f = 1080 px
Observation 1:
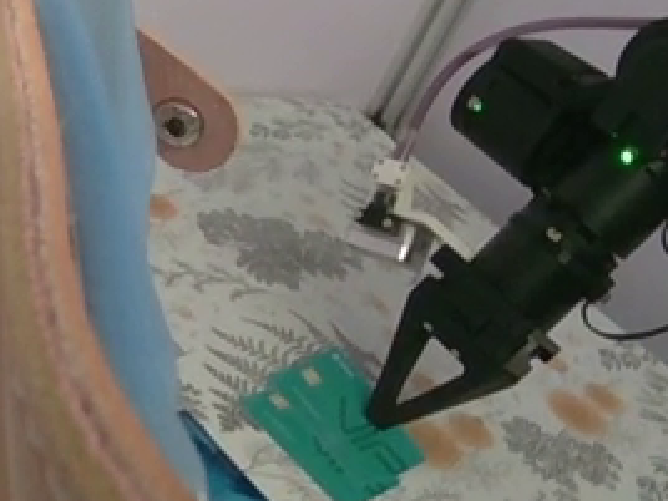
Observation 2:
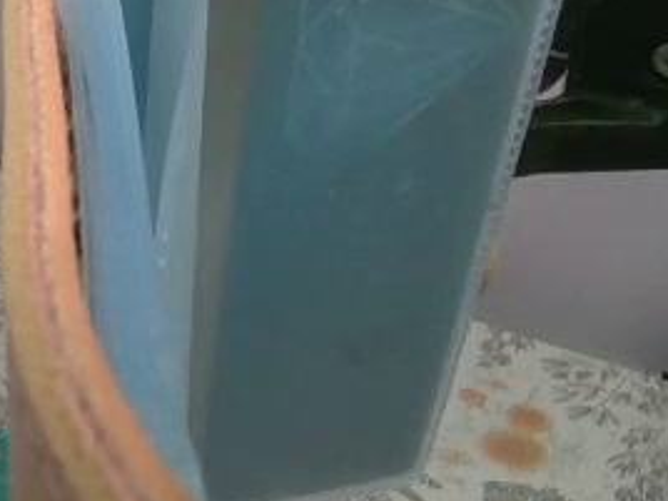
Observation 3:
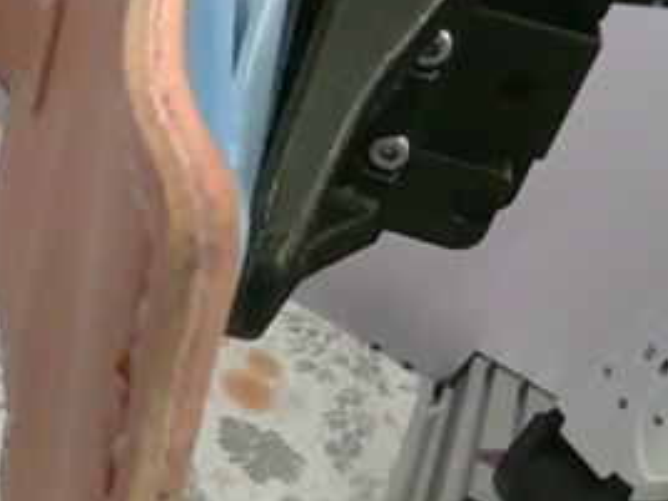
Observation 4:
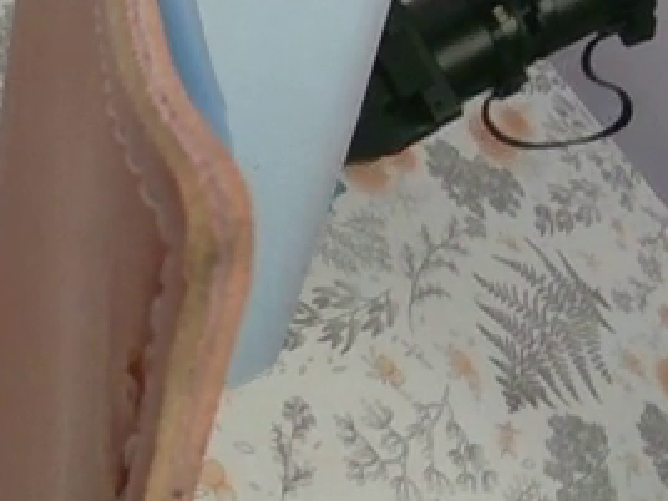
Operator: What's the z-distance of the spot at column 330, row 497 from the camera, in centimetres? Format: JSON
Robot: {"answer_cm": 49.6}
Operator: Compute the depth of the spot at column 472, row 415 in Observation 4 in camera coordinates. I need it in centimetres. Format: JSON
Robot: {"answer_cm": 59.1}
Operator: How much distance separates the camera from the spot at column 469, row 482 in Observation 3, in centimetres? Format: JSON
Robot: {"answer_cm": 80.2}
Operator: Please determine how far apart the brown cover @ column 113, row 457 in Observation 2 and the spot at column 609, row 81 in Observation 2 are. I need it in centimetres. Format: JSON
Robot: {"answer_cm": 15.5}
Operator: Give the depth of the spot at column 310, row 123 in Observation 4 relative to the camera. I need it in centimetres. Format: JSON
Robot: {"answer_cm": 16.7}
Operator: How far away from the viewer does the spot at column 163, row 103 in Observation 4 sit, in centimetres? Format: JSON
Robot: {"answer_cm": 7.4}
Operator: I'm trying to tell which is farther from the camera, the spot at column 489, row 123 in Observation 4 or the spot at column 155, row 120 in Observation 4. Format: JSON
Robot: {"answer": "spot at column 489, row 123 in Observation 4"}
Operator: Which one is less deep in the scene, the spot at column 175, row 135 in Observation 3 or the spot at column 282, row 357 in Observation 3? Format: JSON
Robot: {"answer": "spot at column 175, row 135 in Observation 3"}
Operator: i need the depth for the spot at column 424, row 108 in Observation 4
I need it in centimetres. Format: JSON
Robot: {"answer_cm": 50.4}
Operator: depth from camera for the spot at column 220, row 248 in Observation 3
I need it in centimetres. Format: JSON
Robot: {"answer_cm": 6.9}
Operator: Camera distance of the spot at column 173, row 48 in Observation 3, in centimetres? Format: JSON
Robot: {"answer_cm": 8.0}
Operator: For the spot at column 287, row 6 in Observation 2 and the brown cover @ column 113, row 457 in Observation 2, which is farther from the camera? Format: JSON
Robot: {"answer": "spot at column 287, row 6 in Observation 2"}
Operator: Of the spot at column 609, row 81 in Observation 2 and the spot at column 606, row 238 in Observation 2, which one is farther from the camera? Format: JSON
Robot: {"answer": "spot at column 606, row 238 in Observation 2"}
